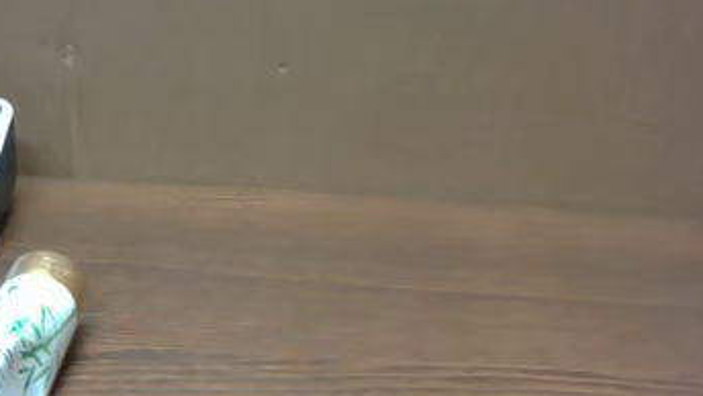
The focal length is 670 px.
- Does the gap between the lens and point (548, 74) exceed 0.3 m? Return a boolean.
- true
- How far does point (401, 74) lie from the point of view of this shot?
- That's 0.622 m.
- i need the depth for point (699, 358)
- The camera is 0.478 m from point (699, 358).
